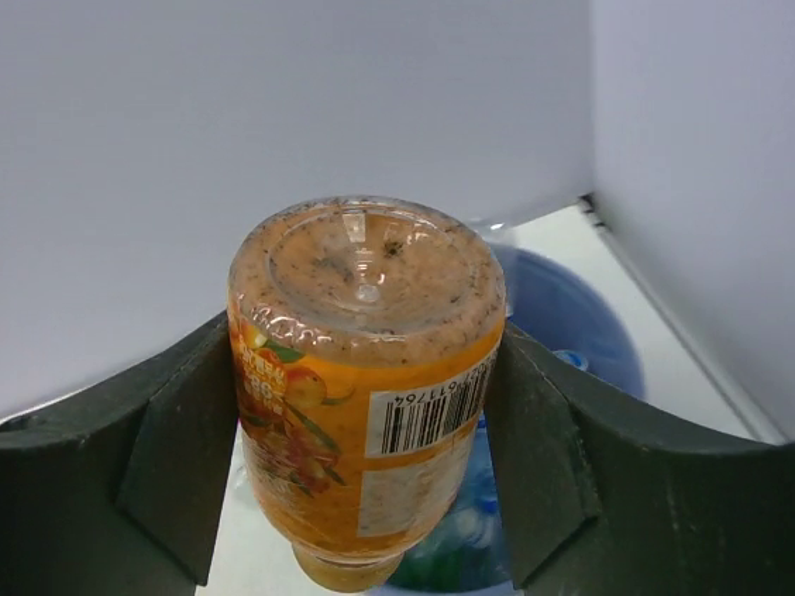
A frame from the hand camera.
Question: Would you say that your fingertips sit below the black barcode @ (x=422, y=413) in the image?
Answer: No

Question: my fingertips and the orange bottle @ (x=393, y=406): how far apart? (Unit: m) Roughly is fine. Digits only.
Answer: 0.05

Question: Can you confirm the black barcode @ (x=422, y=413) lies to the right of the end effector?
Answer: Yes

